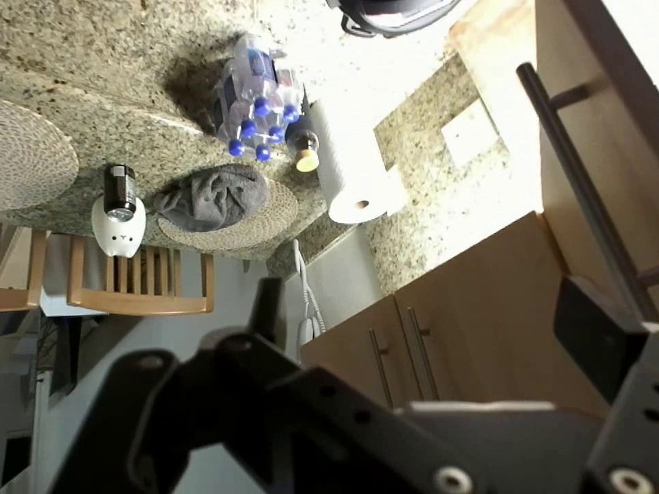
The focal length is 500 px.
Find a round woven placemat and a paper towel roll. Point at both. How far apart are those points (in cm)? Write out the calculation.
Round woven placemat: pixel (17, 151), depth ≈ 102.1 cm
Paper towel roll: pixel (353, 177), depth ≈ 115.2 cm
Gap in the image plane ≈ 68.8 cm
Depth gap = 115.2 - 102.1 = 13.1 cm
Distance = sqrt(gap in the image plane^2 + depth gap^2) = sqrt(68.8^2 + 13.1^2) = 70.0 cm
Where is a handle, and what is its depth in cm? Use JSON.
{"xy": [371, 333], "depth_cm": 84.4}
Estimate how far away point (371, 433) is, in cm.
8.2
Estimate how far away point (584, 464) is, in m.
0.082
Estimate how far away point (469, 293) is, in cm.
73.9
